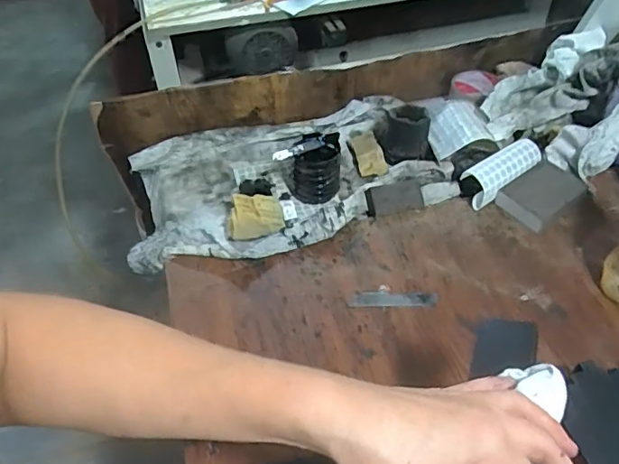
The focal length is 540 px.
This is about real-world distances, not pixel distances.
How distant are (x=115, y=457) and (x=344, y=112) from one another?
43.25 inches

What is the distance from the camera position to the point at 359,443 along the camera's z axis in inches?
10.76

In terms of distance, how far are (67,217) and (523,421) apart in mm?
1866

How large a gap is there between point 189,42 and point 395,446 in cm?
127.5

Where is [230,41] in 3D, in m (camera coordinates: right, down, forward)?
(-0.166, -0.401, 1.125)

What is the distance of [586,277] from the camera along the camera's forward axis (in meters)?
0.609

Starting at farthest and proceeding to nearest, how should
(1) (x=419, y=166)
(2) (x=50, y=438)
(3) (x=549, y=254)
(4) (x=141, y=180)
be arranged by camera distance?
(2) (x=50, y=438)
(4) (x=141, y=180)
(1) (x=419, y=166)
(3) (x=549, y=254)

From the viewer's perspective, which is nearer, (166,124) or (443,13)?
(166,124)

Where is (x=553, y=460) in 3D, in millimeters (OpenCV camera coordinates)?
(139, 130, 305)

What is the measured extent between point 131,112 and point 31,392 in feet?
1.705

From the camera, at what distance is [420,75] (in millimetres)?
827

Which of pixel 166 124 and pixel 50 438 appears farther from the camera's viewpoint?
pixel 50 438

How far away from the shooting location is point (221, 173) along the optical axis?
761 mm

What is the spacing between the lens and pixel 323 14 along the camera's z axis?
1100mm

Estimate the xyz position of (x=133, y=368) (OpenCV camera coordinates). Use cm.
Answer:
(-9.7, 7.6, 29.7)

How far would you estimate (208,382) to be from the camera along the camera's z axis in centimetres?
29.4

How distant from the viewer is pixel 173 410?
298 mm

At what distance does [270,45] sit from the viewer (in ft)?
3.865

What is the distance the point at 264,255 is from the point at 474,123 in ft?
1.122

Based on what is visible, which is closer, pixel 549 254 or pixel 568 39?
pixel 549 254

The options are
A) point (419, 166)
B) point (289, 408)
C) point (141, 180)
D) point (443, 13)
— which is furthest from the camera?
point (443, 13)

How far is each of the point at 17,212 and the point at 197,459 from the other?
5.584 feet

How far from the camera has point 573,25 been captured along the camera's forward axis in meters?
0.796
